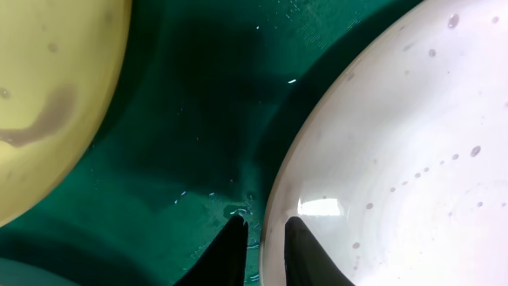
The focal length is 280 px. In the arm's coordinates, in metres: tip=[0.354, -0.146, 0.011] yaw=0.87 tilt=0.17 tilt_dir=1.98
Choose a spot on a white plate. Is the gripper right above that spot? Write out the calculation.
White plate: pixel (422, 147)
Going straight down, the gripper lands at: (261, 215)
Error right in the image ≈ 0.055 m
Error up in the image ≈ 0.026 m
Image right, in the arm's axes = (cos(yaw), sin(yaw)) = (cos(0.87), sin(0.87)) = (0.645, 0.764)
Image up, in the arm's axes = (-sin(yaw), cos(yaw)) = (-0.764, 0.645)
Move = error right × image right + error up × image up = 0.055 × (0.645, 0.764) + 0.026 × (-0.764, 0.645) = (0.016, 0.059) m
Goal = tip + move = (0.354, -0.146) + (0.016, 0.059) = (0.370, -0.087) m
Length of the move = √(0.016² + 0.059²) = 0.061 m
Lined up (within 0.02 m)? 0.061 ≥ 0.02, so no
